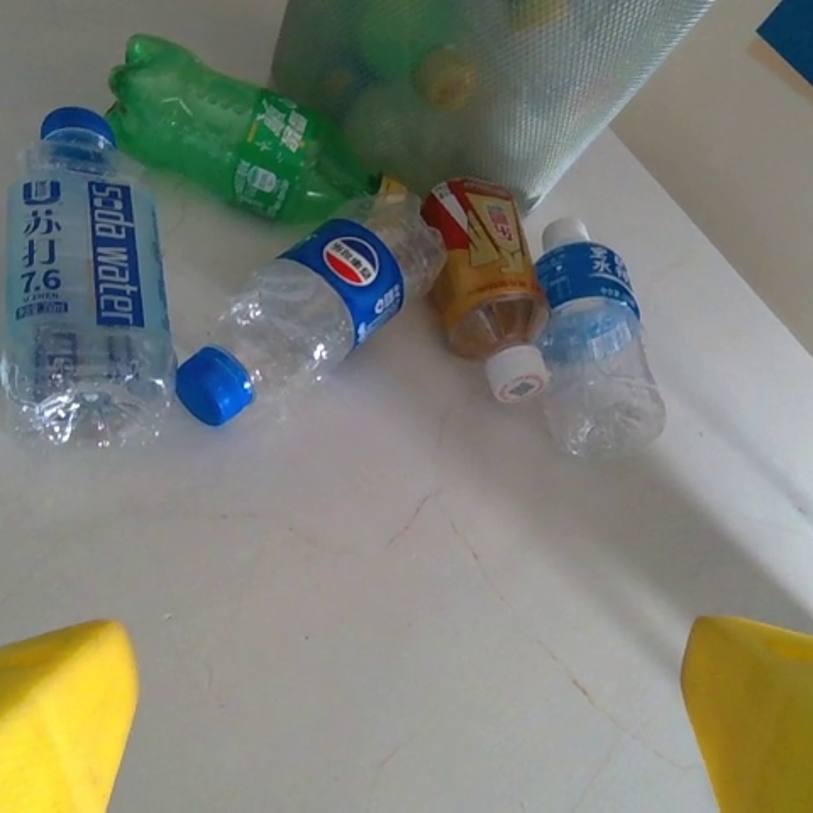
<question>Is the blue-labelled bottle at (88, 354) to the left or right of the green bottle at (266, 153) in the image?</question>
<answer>left</answer>
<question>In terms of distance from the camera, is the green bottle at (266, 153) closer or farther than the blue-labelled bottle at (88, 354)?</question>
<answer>farther</answer>
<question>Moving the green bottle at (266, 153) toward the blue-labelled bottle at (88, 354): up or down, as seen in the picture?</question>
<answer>down</answer>
